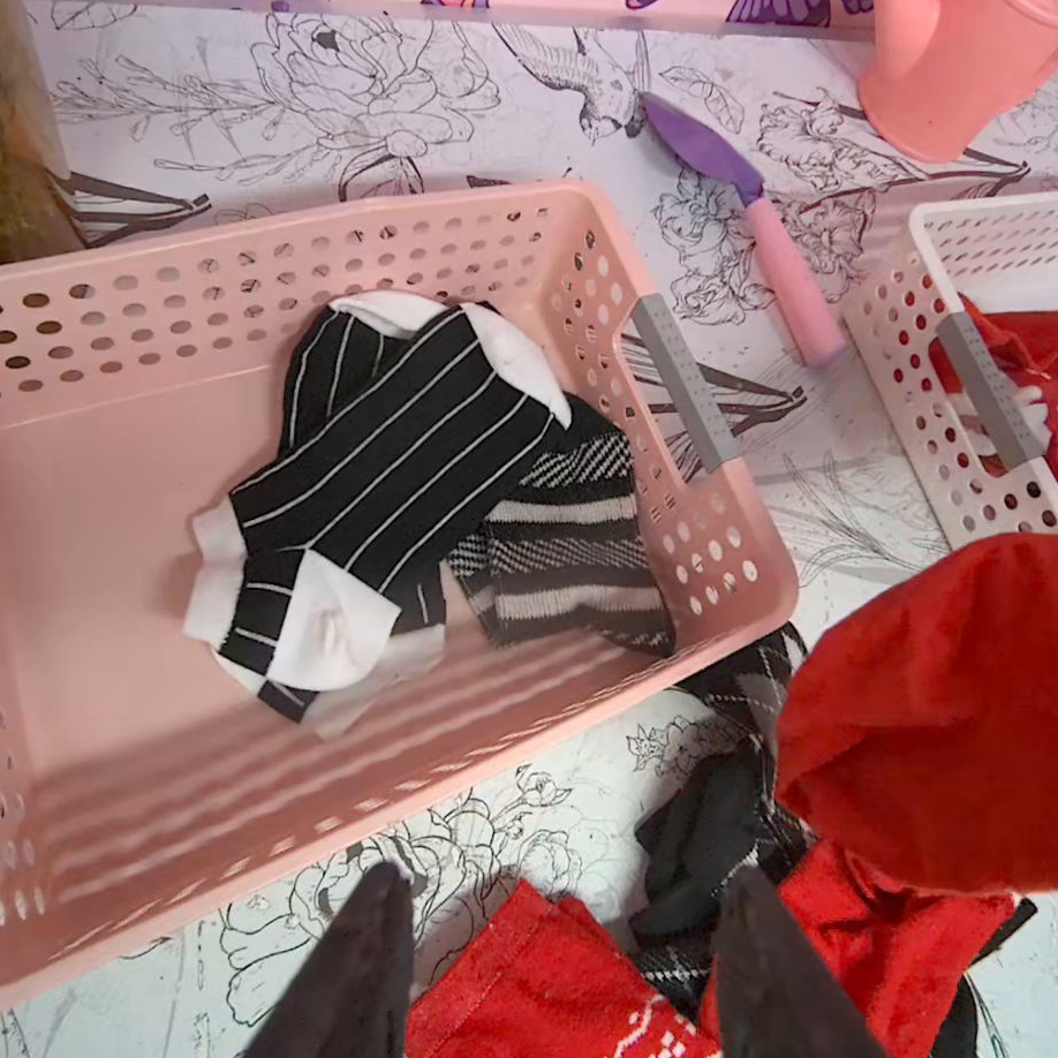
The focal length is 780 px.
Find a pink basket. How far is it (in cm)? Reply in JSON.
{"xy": [50, 403], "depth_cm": 32.7}
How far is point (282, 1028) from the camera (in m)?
0.068
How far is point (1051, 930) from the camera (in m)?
0.375
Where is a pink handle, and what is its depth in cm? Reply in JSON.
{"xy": [810, 322], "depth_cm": 45.8}
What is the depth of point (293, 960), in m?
0.286
